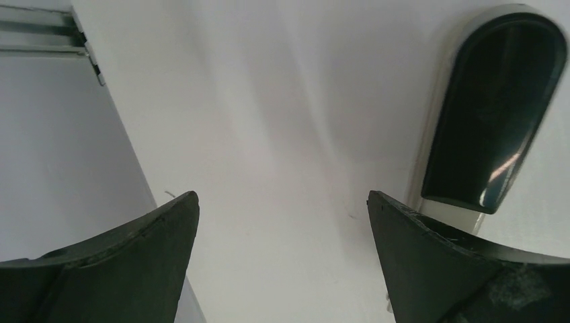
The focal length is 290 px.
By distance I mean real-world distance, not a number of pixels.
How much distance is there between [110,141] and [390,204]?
11.15 inches

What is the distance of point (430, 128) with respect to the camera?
14.6 cm

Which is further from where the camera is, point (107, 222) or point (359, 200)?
point (107, 222)

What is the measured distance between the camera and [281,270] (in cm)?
22.1

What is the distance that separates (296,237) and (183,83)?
135mm

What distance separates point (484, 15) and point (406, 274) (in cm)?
11.4

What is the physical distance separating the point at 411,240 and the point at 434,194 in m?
0.059

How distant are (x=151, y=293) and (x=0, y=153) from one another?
0.225m

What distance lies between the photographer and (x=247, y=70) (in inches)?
7.12

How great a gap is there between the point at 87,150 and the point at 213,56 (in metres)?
0.177

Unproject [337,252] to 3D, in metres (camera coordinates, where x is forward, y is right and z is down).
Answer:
(0.195, 0.033, 0.059)

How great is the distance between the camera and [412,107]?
0.148m

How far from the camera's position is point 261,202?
208 millimetres

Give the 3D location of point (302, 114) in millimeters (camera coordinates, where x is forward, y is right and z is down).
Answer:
(175, 9, -30)

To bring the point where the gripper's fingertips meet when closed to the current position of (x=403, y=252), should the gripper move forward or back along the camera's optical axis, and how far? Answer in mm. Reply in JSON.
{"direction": "back", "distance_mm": 43}

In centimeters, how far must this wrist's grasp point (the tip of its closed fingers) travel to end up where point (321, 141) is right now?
4.6

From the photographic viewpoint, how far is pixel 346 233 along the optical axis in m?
0.187

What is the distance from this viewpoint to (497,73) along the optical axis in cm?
11.7

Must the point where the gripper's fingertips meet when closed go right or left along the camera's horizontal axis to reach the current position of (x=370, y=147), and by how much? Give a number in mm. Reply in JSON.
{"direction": "right", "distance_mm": 49}

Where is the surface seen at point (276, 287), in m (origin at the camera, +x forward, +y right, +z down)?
(0.228, -0.009, 0.097)

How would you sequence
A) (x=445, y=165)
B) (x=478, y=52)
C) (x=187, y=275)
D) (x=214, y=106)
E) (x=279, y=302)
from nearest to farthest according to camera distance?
(x=478, y=52), (x=445, y=165), (x=214, y=106), (x=279, y=302), (x=187, y=275)

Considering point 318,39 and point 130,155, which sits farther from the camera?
point 130,155

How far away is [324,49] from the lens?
15.8 centimetres

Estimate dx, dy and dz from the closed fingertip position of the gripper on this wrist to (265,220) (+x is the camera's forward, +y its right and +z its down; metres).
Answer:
(0.062, -0.014, 0.024)

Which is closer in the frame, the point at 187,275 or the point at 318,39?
the point at 318,39

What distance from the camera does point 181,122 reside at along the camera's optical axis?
0.217 m

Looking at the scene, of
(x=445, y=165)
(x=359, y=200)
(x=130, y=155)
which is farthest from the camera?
(x=130, y=155)
